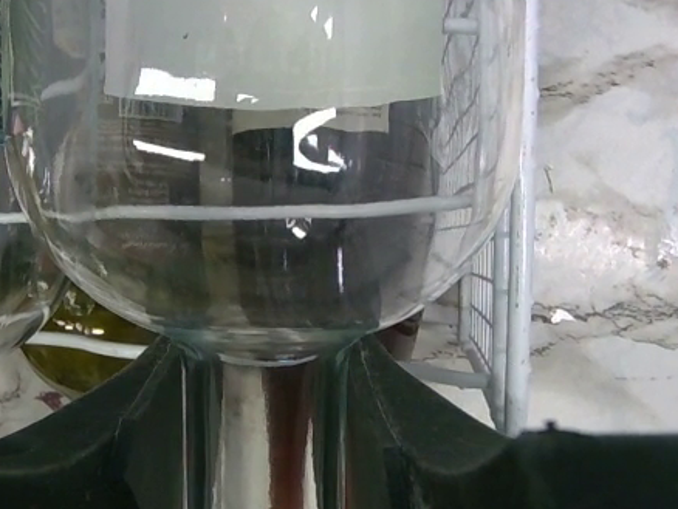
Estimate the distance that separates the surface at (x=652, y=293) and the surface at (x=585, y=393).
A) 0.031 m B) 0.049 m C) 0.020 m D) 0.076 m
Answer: B)
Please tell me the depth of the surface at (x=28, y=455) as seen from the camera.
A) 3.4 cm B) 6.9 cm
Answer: B)
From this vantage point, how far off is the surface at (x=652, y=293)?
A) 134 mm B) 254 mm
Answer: B)
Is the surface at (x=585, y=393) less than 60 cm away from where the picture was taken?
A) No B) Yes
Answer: B)
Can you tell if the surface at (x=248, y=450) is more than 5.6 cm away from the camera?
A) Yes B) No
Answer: A)
